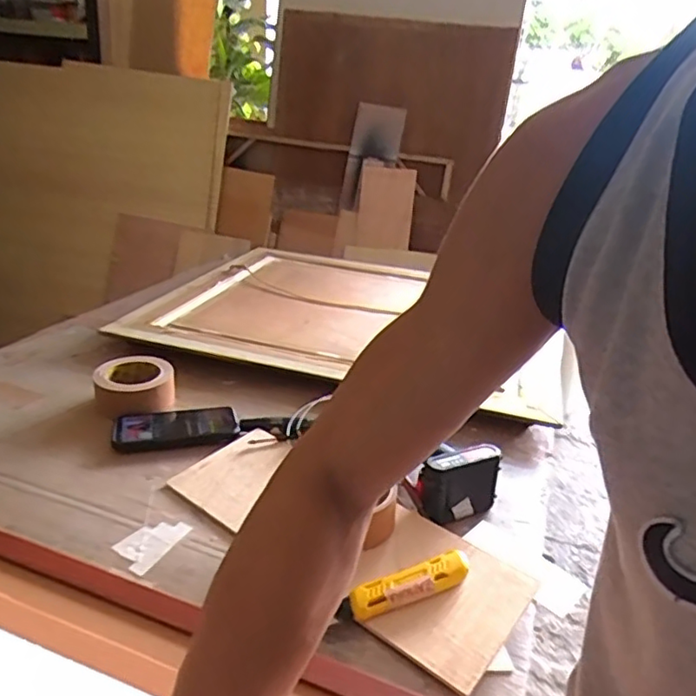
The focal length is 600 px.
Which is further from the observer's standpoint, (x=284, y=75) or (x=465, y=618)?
(x=284, y=75)

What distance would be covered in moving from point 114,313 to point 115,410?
40.4 cm

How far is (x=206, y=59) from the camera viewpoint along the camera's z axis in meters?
2.343

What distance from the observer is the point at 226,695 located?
32.5 cm

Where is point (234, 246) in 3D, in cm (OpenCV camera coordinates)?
(-44.8, -40.3, 235.7)

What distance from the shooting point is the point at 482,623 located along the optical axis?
55.2 cm

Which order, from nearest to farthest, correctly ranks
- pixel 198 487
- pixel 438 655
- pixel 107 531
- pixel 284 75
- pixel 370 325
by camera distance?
pixel 438 655, pixel 107 531, pixel 198 487, pixel 370 325, pixel 284 75

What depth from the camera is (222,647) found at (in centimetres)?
34.0

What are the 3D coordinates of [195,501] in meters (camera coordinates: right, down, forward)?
(-0.177, 0.178, 0.694)

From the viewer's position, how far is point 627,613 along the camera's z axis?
266 mm

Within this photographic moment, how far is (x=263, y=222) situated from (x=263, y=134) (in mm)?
347

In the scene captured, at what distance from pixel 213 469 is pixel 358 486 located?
437 mm

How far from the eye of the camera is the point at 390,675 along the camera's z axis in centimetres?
50.0

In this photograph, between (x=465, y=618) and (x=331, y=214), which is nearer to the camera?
(x=465, y=618)

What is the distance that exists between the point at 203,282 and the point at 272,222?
114.0cm

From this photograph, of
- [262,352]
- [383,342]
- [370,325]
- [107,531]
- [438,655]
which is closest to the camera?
[383,342]

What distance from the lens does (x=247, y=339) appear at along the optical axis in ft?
3.454

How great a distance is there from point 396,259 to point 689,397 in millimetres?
2082

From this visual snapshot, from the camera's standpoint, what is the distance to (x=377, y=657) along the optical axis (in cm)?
52.2

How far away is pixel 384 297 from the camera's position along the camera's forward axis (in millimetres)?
1327

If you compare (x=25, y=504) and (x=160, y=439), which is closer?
(x=25, y=504)

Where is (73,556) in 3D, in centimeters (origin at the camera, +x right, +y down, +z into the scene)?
(-27.9, 21.2, 60.5)

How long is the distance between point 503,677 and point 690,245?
47.2cm
